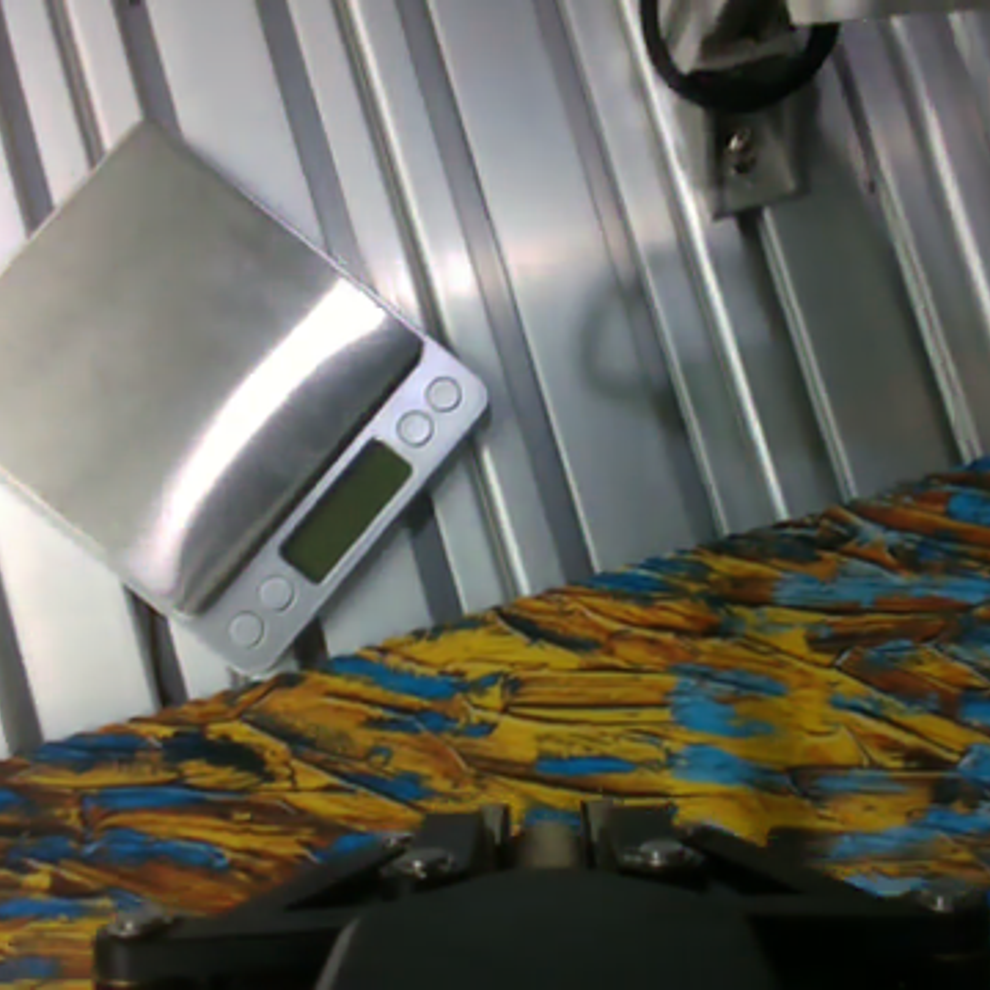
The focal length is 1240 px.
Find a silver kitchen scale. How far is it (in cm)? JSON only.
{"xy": [177, 380], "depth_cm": 33.5}
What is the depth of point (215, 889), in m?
0.339
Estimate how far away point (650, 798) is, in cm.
34.9
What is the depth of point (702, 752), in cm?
35.2
